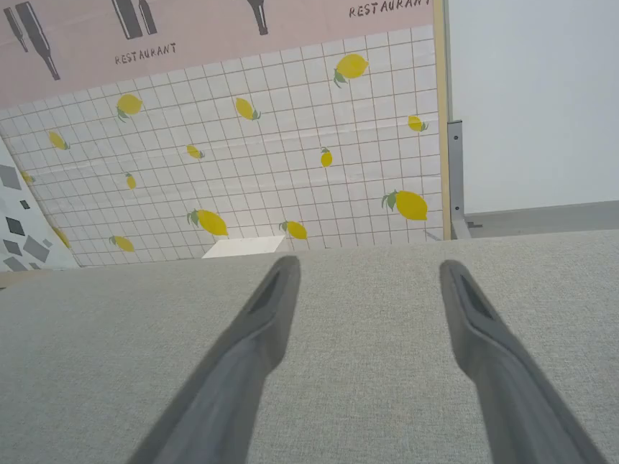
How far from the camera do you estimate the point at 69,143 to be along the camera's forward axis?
1.084 m

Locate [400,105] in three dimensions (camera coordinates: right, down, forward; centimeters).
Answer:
(21.1, -29.0, 79.8)

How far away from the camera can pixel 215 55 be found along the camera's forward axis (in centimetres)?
86.2

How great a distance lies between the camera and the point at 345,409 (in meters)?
0.244

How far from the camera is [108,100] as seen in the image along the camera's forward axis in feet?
3.239

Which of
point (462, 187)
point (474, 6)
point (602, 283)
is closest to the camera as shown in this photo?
point (602, 283)

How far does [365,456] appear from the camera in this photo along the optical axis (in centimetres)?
21.2

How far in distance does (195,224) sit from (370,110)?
0.617 m

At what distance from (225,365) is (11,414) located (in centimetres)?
36.9

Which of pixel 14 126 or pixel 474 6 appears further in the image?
pixel 14 126

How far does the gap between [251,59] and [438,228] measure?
0.618 meters

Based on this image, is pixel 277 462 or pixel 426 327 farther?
pixel 426 327

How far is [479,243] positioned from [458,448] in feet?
0.861

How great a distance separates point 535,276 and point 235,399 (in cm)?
34.3

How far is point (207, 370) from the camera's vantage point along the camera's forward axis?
0.240 ft

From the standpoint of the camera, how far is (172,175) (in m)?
1.049

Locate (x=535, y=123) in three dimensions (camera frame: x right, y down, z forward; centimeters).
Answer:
(61.8, -29.7, 89.6)

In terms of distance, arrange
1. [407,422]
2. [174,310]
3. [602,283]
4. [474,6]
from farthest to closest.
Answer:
1. [474,6]
2. [174,310]
3. [602,283]
4. [407,422]

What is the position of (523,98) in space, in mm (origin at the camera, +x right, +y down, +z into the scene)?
(571, -357, 877)

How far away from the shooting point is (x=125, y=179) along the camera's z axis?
109.5 centimetres

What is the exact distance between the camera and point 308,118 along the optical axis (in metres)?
0.872

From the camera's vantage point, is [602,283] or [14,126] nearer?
[602,283]

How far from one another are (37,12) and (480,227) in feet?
4.326
